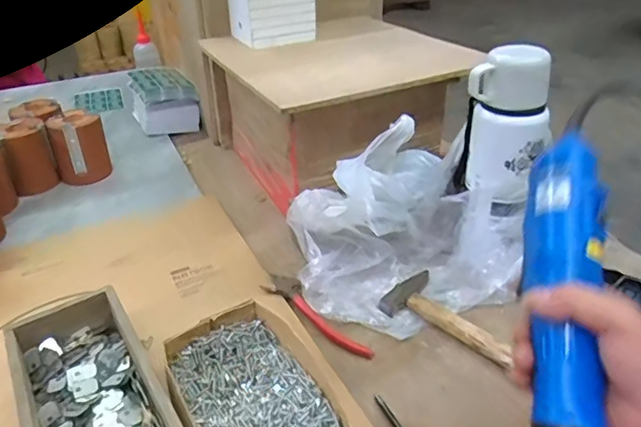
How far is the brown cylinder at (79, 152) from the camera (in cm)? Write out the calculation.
Opposite edges: (69, 110), (90, 184)
True size ≈ 12.2 cm
Apparent size = √((90 - 69)² + (184 - 110)²) = 77 px
Focal length ≈ 510 px
Depth = focal length · true size / apparent size = 510 · 12.2 / 77 = 80.8 cm
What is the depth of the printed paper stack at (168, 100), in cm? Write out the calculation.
Opposite edges: (132, 100), (199, 100)
True size ≈ 13.0 cm
Apparent size = 199 - 132 = 67 px
Depth = focal length · true size / apparent size = 510 · 13.0 / 67 = 99.0 cm
